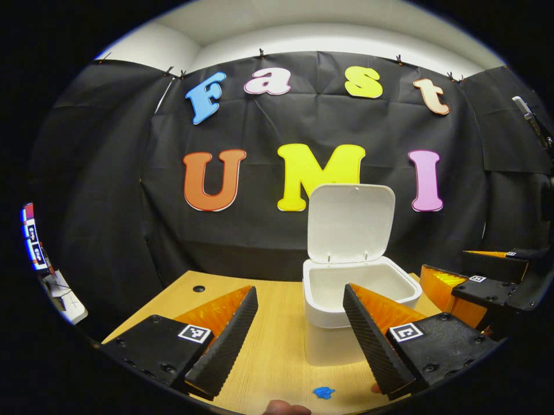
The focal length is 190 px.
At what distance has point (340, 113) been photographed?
65.9 centimetres

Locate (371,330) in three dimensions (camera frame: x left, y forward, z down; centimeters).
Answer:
(-4.5, 6.5, 7.2)

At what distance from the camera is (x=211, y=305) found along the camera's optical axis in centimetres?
10.3

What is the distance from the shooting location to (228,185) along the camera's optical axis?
0.740 meters

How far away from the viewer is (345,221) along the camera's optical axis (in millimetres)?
362

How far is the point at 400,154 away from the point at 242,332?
0.857 m

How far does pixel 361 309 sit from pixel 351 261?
0.994ft

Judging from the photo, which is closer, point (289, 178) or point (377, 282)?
point (377, 282)

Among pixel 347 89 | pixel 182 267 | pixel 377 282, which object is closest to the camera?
pixel 377 282

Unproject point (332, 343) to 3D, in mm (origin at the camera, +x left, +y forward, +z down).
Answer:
(-80, 215, 257)

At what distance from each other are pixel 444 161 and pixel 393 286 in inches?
27.18

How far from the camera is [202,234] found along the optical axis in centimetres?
75.4

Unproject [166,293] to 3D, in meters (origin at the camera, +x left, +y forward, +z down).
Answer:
(0.422, 0.519, 0.346)

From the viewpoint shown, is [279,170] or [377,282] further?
[279,170]

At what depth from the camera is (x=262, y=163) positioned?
0.720 m

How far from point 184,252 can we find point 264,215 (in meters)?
0.447

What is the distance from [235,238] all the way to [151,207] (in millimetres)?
469

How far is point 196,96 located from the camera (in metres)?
0.714

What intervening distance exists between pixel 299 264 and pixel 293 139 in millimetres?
578

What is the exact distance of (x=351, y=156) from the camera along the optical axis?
678 millimetres

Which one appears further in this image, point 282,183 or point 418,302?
point 282,183

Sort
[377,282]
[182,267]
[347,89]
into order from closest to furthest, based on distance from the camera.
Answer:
1. [377,282]
2. [347,89]
3. [182,267]

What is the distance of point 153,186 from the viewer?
730 mm
